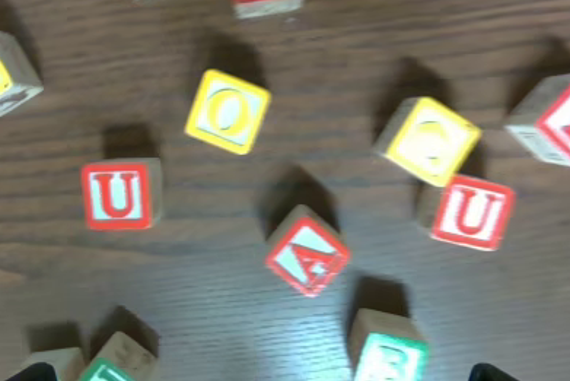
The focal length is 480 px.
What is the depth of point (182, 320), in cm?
26.2
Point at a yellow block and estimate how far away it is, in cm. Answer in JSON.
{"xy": [232, 101], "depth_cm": 20.5}
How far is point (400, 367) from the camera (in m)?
0.231
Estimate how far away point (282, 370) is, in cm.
26.7
